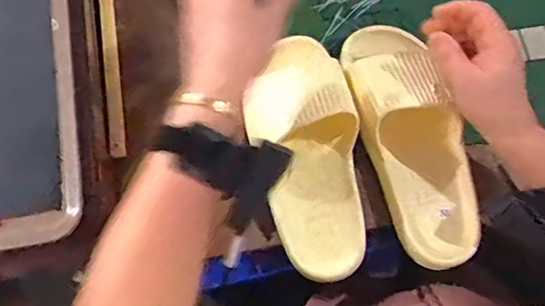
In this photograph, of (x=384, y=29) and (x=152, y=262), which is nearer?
(x=152, y=262)

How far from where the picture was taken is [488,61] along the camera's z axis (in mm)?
454

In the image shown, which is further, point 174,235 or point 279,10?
point 279,10

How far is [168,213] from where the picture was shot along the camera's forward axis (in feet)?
1.172

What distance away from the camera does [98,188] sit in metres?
0.465

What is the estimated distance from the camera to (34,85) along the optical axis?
0.531m

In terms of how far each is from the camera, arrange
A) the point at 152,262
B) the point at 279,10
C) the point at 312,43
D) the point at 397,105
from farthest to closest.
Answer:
the point at 312,43 > the point at 397,105 > the point at 279,10 > the point at 152,262

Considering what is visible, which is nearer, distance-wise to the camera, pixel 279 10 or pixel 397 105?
pixel 279 10

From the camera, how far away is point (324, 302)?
2.041 feet

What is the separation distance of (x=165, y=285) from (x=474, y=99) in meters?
0.300

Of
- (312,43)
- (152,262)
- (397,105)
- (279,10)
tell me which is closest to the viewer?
(152,262)

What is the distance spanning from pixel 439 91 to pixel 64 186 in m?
0.344

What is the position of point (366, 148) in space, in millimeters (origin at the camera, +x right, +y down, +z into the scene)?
(94, -5, 527)

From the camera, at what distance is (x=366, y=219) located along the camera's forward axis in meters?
0.515

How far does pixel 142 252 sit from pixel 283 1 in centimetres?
22.2

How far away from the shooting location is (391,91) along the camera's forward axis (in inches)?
19.41

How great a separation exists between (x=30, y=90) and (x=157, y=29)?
14.9 centimetres

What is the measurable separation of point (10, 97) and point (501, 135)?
468mm

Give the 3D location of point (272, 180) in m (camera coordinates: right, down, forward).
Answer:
(0.000, 0.027, 0.516)

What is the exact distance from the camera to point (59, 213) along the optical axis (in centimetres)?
41.6

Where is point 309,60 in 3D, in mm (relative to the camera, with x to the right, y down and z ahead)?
(37, -93, 529)

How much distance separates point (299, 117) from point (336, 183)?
80 millimetres

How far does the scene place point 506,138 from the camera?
0.460 meters
